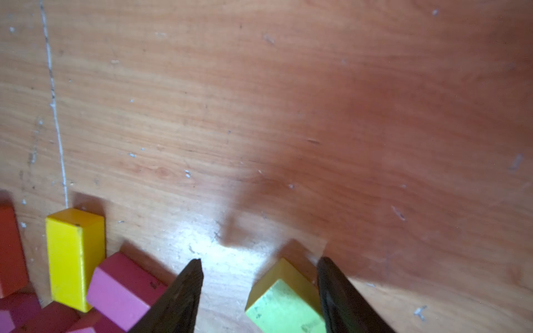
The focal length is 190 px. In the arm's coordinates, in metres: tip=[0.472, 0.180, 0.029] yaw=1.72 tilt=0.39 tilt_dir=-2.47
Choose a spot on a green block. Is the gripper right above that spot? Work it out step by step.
Green block: pixel (284, 305)
Spot straight below the gripper: (266, 257)
Gap right in the image: about 0.012 m
Gap up in the image: about -0.013 m
Image right, in the arm's axes = (cos(yaw), sin(yaw)) = (cos(1.72), sin(1.72)) = (-0.149, 0.989)
Image up, in the arm's axes = (-sin(yaw), cos(yaw)) = (-0.989, -0.149)
Move = gap right * image right + gap up * image up = 0.012 * (-0.149, 0.989) + (-0.013) * (-0.989, -0.149) = (0.011, 0.014) m
New position = tip + move = (0.472, 0.180) + (0.011, 0.014) = (0.483, 0.194) m
Length of the move = sqrt(0.011^2 + 0.014^2) = 0.018 m
Lined up (within 0.02 m)? 0.018 < 0.02, so yes
